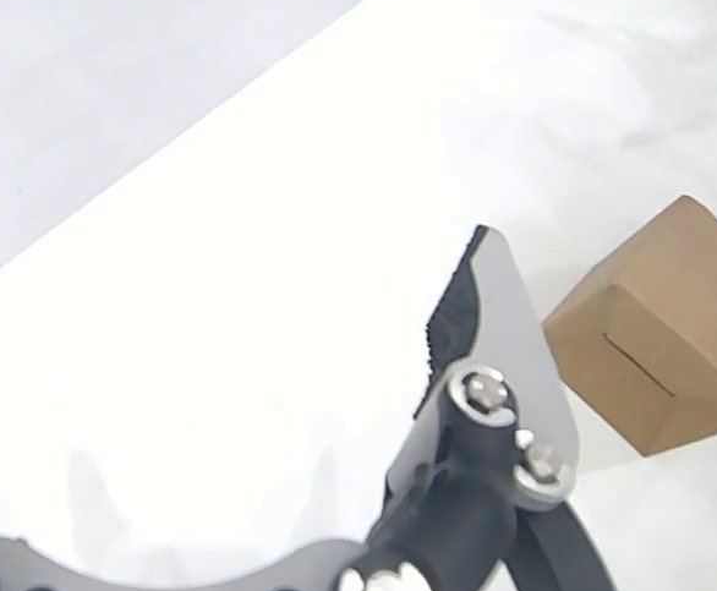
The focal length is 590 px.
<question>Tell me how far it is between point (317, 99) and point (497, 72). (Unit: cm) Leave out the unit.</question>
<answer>14.8</answer>
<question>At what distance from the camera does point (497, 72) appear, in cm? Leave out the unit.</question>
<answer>48.2</answer>
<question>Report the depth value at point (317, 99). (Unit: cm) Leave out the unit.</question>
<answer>42.4</answer>
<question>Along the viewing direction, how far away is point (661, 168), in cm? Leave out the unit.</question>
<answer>47.6</answer>
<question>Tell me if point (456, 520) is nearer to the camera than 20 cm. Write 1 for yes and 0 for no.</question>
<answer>1</answer>
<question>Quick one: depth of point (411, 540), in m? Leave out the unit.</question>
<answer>0.079</answer>
